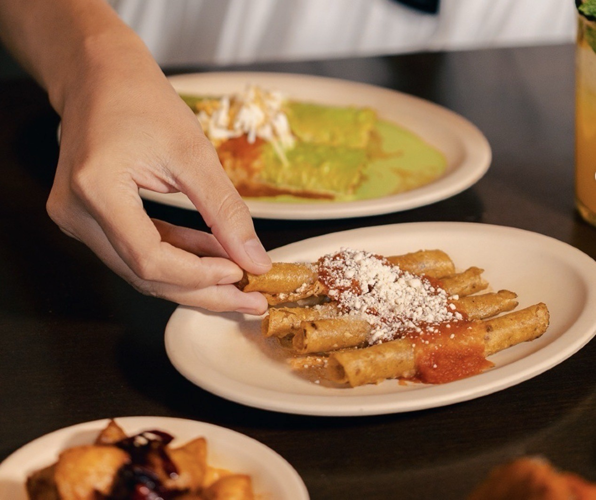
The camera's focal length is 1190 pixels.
How far apart are the spot at pixel <416, 69> and the white ceramic plate at pixel <379, 99> in real space, point to point? Tell me briefly.
=> Around 6.4 cm, point to point.
How far from the spot at pixel <452, 308> is the spot at pixel <249, 276>? Tell me briefly.
=> Roughly 9.0 cm.
Need the farther of the spot at pixel <452, 308> and the white ceramic plate at pixel <379, 99> from the camera. Tell me briefly.
=> The white ceramic plate at pixel <379, 99>, I'd say.
Which object, the spot at pixel <315, 335> or the spot at pixel <416, 69>, has more distance to the camera? Tell me briefly.
=> The spot at pixel <416, 69>, I'd say.
Are the camera and the spot at pixel <249, 276> less than 37 cm apart? Return a boolean.
=> false
